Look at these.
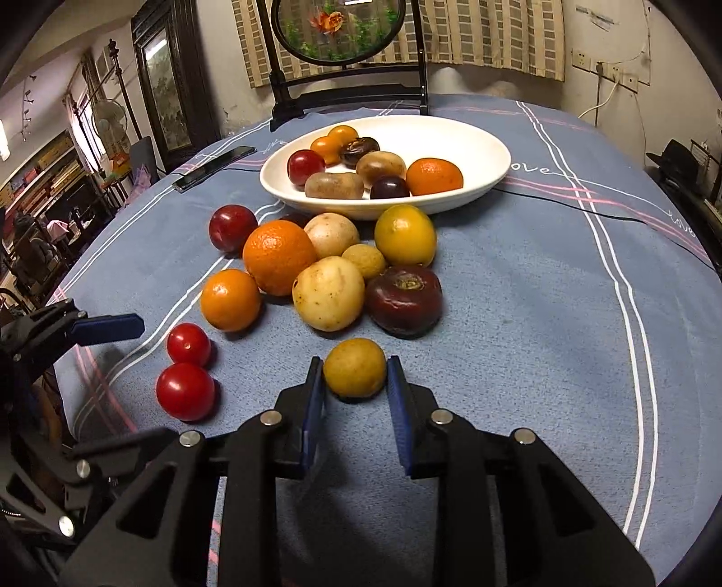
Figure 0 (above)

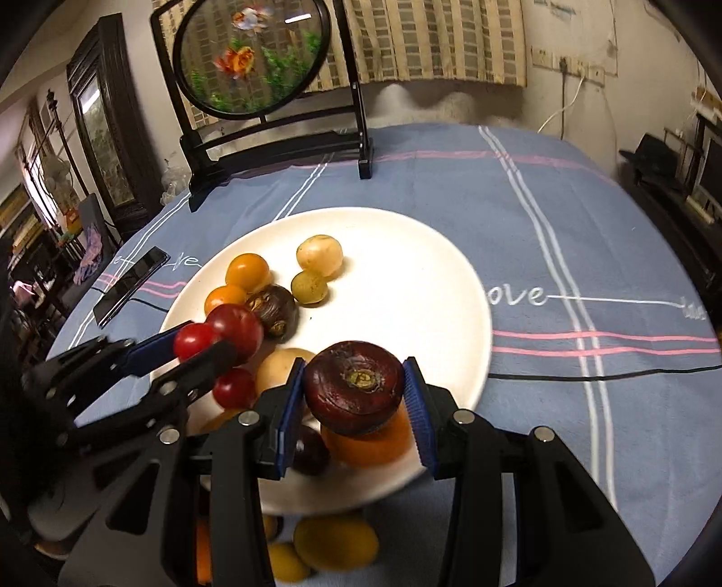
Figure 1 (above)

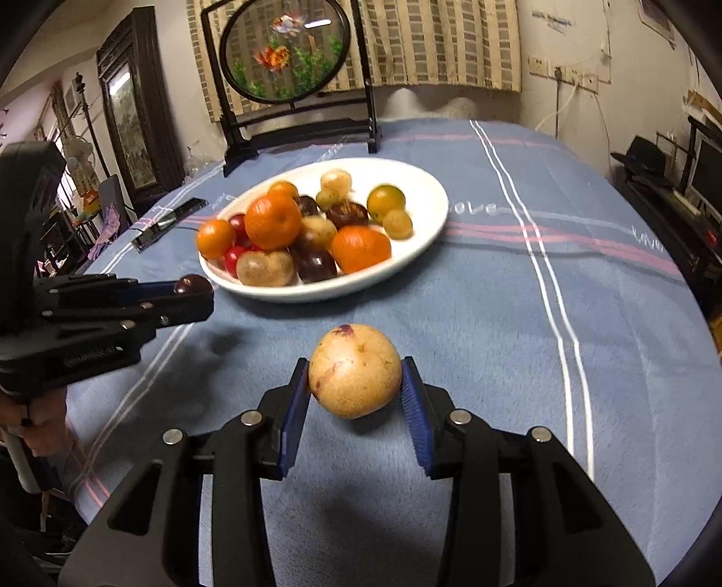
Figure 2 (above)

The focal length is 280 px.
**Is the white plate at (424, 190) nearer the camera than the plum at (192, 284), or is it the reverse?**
the plum

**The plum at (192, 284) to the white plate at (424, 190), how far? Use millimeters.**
238 millimetres

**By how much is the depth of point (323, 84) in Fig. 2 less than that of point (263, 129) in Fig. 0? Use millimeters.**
95 millimetres

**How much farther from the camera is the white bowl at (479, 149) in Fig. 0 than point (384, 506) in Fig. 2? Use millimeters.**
149 millimetres

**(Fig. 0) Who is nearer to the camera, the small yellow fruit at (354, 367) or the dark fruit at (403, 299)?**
the small yellow fruit

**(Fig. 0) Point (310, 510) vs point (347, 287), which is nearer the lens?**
point (310, 510)

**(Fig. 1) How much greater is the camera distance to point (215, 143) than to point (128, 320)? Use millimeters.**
163 millimetres

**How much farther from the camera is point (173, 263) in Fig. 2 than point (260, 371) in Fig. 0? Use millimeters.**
166 millimetres

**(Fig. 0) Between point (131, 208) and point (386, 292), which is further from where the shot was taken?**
point (131, 208)

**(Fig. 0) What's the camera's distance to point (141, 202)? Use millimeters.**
381 millimetres

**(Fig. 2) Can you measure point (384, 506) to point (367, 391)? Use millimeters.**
67 millimetres

